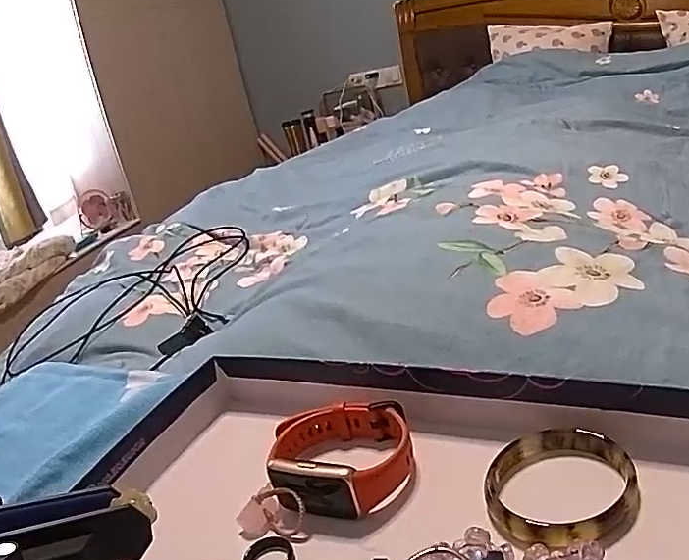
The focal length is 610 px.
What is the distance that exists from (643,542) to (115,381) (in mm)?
384

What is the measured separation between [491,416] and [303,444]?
9.2cm

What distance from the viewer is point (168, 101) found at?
2618 mm

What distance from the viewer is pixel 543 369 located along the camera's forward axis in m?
0.424

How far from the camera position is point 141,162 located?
253.3 centimetres

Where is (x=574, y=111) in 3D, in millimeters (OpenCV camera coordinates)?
(494, -402, 1259)

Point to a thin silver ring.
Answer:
(430, 555)

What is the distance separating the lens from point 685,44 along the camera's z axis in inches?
61.85

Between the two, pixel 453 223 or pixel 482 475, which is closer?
pixel 482 475

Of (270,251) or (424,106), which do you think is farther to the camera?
(424,106)

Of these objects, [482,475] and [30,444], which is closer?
[482,475]

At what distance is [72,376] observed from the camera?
0.480 metres

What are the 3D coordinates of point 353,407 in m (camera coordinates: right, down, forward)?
(0.004, 0.061, 0.285)

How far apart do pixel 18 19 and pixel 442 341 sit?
2.661 meters

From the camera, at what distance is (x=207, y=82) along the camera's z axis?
278.3cm

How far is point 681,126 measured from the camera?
1.172 meters

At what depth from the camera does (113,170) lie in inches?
97.81

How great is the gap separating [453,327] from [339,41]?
7.841 feet
